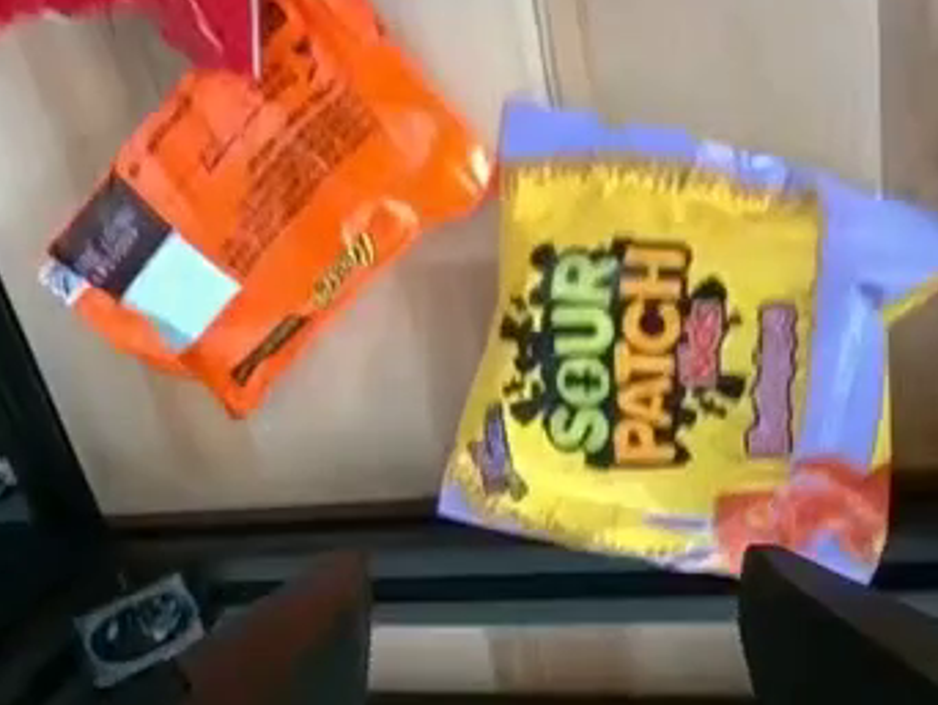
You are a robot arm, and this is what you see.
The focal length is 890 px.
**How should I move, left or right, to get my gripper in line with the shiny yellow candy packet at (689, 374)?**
right

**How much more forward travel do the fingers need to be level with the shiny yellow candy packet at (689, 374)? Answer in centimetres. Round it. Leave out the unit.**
4

